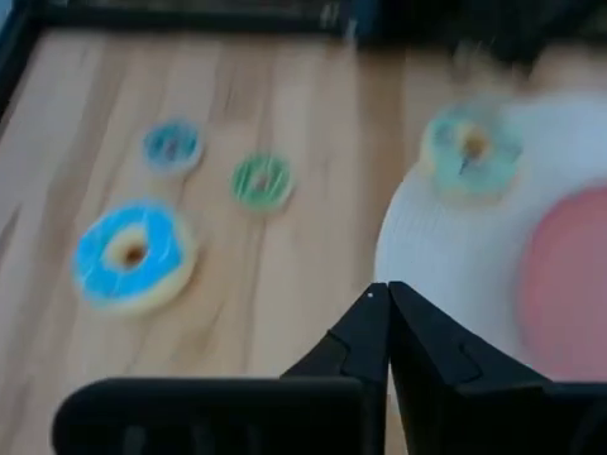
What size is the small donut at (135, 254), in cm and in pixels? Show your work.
Physical size: about 7.7 cm
Edges: (113, 212), (155, 308)
Apparent size = sqrt((155 - 113)^2 + (308 - 212)^2) = 105 px
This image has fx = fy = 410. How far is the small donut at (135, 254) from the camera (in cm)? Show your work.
Depth = focal length * physical size / apparent size = 410 * 7.7 / 105 = 30.1 cm
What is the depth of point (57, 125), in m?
0.358
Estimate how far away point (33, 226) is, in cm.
31.9
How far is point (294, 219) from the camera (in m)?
0.325
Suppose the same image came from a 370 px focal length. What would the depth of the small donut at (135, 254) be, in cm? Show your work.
Depth = focal length * physical size / apparent size = 370 * 7.7 / 105 = 27.1 cm
